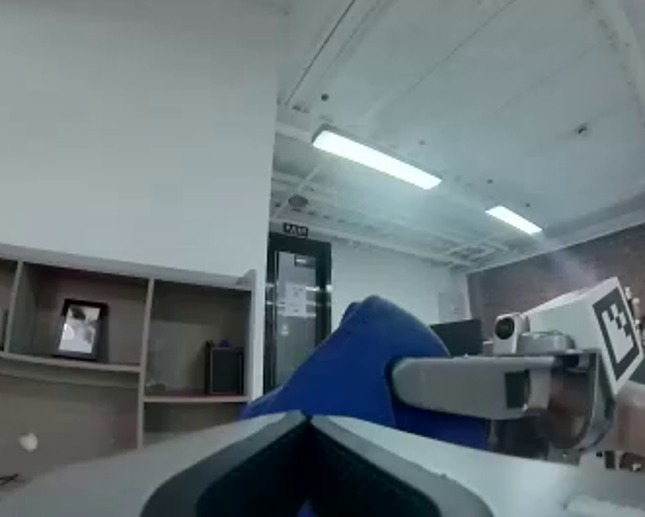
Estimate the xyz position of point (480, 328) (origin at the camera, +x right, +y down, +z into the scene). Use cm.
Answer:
(136.2, 59.0, 233.0)

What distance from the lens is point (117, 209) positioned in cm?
75.2

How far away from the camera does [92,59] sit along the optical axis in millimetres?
811

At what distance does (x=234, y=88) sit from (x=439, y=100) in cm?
173.8

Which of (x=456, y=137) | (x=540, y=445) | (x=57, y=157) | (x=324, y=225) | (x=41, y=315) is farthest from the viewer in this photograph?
(x=324, y=225)

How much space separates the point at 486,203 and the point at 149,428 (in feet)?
13.100

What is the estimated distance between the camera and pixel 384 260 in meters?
4.903

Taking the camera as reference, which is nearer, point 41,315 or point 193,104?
point 41,315

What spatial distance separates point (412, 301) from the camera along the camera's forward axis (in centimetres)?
497.0

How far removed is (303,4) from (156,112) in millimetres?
1217

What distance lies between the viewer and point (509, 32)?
1.490m

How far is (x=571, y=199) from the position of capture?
3279 mm

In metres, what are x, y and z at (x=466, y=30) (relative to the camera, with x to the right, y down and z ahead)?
(0.936, -1.464, 1.536)

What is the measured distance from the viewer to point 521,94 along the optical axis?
1958 millimetres

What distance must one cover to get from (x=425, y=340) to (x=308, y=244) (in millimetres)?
3990

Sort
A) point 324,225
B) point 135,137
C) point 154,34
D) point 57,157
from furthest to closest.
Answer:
point 324,225 → point 154,34 → point 135,137 → point 57,157

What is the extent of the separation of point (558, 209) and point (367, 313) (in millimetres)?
4760

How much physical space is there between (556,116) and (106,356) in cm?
335.5

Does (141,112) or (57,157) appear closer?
(57,157)

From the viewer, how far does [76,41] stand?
2.593 ft

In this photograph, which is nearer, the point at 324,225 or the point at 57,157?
the point at 57,157

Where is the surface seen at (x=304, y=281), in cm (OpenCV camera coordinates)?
(-23.6, 31.6, 393.5)

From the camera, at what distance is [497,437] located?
0.178m
